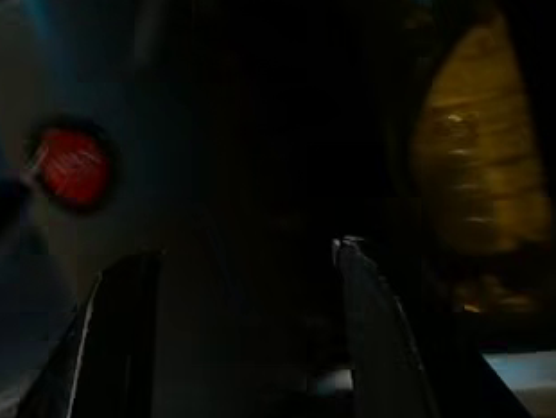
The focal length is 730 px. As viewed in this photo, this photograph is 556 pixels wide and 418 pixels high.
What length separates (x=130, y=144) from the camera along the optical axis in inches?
12.29

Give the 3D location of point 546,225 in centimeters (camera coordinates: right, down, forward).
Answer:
(14.3, 0.8, 40.8)

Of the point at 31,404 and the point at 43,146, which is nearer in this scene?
the point at 31,404

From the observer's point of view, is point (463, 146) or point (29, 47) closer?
point (29, 47)

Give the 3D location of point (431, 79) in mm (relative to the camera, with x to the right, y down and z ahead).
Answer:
(85, -73, 411)

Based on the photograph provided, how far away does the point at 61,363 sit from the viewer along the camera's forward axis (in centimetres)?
7.7

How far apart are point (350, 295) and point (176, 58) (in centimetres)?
24.0

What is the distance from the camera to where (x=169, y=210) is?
322mm

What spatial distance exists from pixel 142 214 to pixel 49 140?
54 mm

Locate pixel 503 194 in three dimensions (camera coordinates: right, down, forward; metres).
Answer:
(0.122, -0.009, 0.410)

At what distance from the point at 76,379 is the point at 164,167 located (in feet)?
0.814

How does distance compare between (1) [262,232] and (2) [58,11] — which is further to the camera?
(1) [262,232]

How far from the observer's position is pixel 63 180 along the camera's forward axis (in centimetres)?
31.7

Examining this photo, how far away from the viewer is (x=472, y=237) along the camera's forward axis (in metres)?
0.424

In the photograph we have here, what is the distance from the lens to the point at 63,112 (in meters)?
0.309

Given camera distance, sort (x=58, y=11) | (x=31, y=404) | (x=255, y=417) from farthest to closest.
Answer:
(x=255, y=417), (x=58, y=11), (x=31, y=404)

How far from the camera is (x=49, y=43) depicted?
30.3 cm

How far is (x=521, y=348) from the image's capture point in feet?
1.287

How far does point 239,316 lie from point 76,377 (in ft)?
0.884

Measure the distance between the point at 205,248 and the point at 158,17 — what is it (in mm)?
107

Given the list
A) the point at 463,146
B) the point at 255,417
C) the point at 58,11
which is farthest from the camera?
the point at 463,146

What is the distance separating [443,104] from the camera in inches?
16.27
